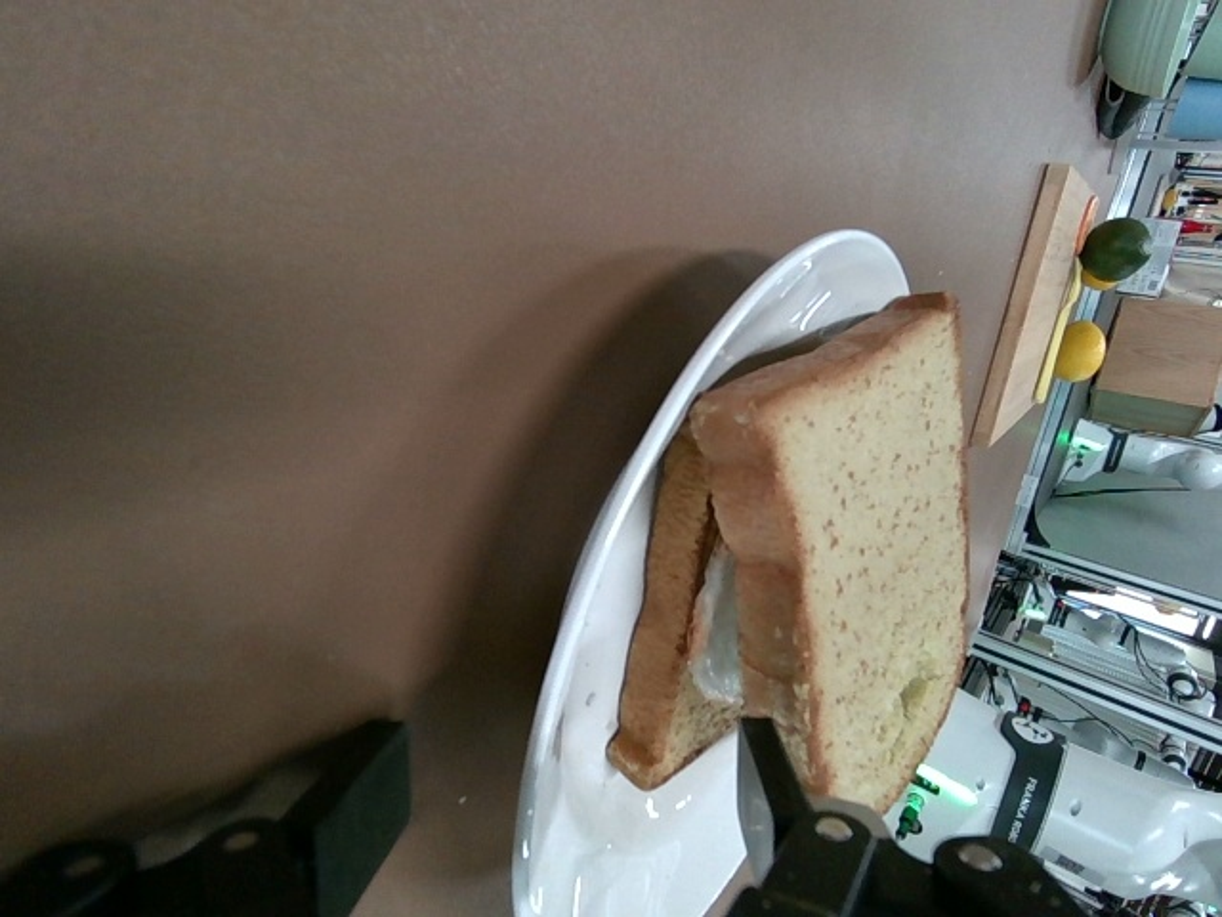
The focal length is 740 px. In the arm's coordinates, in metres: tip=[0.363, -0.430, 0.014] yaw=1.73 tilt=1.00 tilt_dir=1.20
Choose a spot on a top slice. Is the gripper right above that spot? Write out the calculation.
Top slice: at (860, 553)
Where the gripper would land: (510, 709)
Error right in the image ≈ 0.075 m
Error up in the image ≈ 0.022 m
Image right, in the arm's axes = (cos(yaw), sin(yaw)) = (cos(1.73), sin(1.73)) = (-0.159, 0.987)
Image up, in the arm's axes = (-sin(yaw), cos(yaw)) = (-0.987, -0.159)
Move = error right × image right + error up × image up = 0.075 × (-0.159, 0.987) + 0.022 × (-0.987, -0.159) = (-0.034, 0.071) m
Target = tip + move = (0.363, -0.430) + (-0.034, 0.071) = (0.329, -0.359) m
Distance to move = √((-0.034)² + 0.071²) = 0.079 m
Lined up (within 0.02 m)? 0.079 ≥ 0.02, so no
